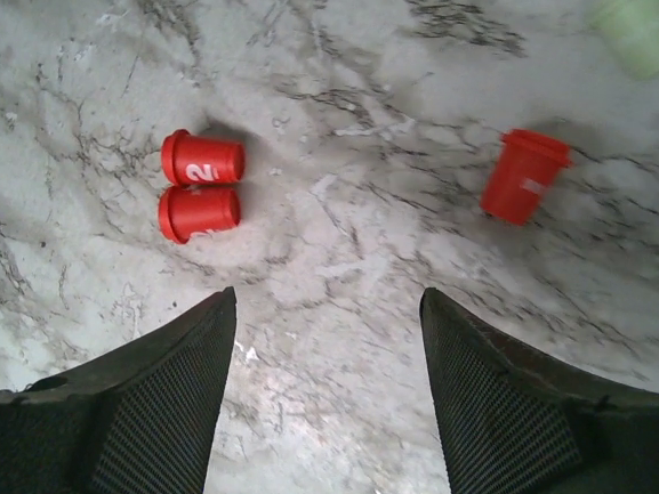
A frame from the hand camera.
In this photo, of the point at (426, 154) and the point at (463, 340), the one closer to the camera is the point at (463, 340).
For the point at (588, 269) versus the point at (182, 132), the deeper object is the point at (182, 132).
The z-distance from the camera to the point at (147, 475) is 0.079 m.
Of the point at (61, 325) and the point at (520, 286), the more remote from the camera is the point at (61, 325).
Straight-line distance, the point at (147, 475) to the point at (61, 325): 0.293 m.
